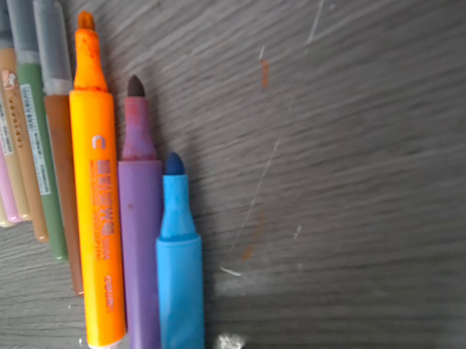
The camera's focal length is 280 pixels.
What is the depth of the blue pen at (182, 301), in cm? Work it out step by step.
Actual size ≈ 1.5 cm
Edges: (159, 302), (203, 301)
Size in pixels = √((203 - 159)² + (302 - 301)²) = 44 px
Distance from the camera = focal length · actual size / size in pixels = 280 · 1.5 / 44 = 9.5 cm
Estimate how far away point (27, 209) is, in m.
0.131
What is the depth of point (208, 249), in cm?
9.9
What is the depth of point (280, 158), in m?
0.083
